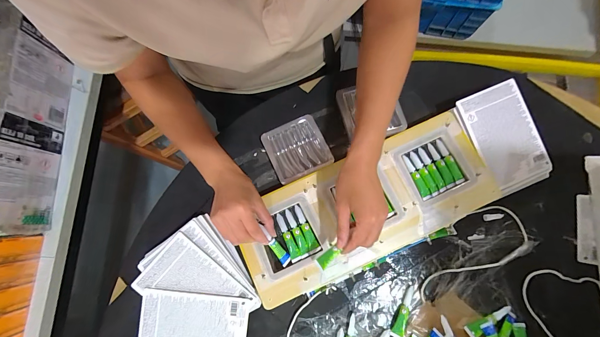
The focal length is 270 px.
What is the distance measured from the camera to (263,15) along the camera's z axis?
0.947 feet

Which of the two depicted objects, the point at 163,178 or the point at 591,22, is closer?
the point at 591,22

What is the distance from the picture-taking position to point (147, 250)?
1.502 feet

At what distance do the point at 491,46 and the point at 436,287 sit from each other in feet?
2.76

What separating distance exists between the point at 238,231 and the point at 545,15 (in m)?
1.10

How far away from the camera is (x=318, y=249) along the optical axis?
17.07 inches

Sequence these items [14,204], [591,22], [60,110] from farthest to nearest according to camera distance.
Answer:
1. [591,22]
2. [60,110]
3. [14,204]

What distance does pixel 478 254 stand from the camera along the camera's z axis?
45.2 cm

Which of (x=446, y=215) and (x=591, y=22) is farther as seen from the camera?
(x=591, y=22)

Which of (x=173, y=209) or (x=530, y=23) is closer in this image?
(x=173, y=209)

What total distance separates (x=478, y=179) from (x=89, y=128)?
0.73m

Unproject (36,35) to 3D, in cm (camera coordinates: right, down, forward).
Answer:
(-45.3, -23.0, 45.7)

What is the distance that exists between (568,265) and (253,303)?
519mm

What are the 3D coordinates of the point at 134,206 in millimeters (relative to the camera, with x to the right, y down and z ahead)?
(-761, 177, 1225)

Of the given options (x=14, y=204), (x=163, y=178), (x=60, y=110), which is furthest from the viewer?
(x=163, y=178)

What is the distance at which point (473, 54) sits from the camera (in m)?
0.90

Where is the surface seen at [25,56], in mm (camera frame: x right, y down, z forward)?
(-454, -185, 440)

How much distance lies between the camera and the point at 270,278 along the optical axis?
1.387ft

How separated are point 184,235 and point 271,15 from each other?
34.9 cm

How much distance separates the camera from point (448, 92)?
56.7 cm

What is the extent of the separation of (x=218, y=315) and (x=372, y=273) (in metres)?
0.26

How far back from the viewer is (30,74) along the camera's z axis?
17.59 inches

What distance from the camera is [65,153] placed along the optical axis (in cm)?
50.8
